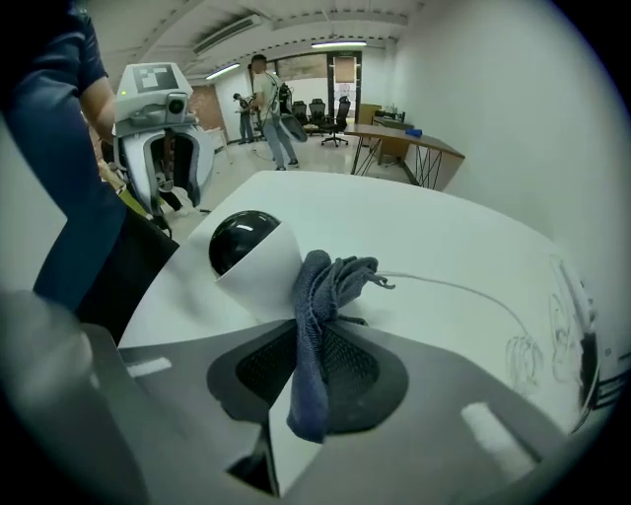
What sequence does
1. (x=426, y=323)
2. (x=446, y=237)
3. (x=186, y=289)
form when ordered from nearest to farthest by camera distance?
(x=426, y=323)
(x=186, y=289)
(x=446, y=237)

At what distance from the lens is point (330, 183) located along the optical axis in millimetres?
339

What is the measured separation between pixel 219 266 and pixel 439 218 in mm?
359

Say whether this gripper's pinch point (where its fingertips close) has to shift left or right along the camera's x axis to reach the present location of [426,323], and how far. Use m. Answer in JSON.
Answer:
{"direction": "right", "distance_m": 0.135}

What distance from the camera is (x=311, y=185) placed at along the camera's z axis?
0.337m

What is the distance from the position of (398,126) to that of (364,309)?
9.248 feet

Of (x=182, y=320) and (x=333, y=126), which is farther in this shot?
(x=333, y=126)

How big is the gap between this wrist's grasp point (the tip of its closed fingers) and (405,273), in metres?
0.148

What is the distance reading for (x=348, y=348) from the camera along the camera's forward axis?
2.81 inches

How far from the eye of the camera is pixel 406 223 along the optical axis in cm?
23.8

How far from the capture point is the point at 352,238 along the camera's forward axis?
0.731 feet

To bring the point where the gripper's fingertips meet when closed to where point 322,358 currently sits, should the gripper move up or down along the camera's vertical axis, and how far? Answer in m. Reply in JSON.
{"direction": "down", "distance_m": 0.028}

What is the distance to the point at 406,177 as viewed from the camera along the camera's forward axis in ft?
6.313

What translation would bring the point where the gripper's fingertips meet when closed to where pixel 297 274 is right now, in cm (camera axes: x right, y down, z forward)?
(-0.6, -3.2, 1.1)

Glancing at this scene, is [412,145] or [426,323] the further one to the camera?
[412,145]

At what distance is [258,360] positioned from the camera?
63 mm

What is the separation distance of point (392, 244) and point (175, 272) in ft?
1.173

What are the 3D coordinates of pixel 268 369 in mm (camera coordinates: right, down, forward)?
(-26, 70, 70)

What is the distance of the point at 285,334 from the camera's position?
0.088 meters

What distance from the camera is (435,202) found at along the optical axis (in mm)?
278

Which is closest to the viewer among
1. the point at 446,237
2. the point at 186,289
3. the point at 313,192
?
the point at 186,289

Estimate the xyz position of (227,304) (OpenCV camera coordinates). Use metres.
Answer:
(-0.107, 0.070, 0.165)

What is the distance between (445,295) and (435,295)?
0.053 ft

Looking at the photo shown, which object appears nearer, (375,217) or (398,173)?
(375,217)

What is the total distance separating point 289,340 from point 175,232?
2.359 metres

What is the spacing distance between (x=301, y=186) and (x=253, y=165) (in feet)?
9.532

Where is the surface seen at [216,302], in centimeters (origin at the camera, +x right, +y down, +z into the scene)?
(-12.4, 7.0, 16.7)
